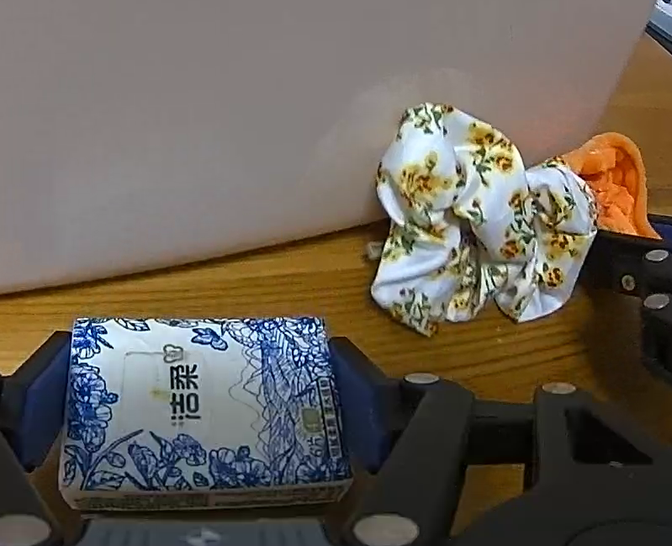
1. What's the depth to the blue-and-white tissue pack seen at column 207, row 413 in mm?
Close to 124 mm.
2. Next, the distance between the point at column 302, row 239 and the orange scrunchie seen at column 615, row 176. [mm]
Somewhere around 112 mm.
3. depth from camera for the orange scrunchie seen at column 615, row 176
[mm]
Roughly 203 mm from the viewpoint.
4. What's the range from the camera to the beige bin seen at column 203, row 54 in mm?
Looks like 120 mm.
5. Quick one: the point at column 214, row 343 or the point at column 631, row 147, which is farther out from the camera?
That would be the point at column 631, row 147.
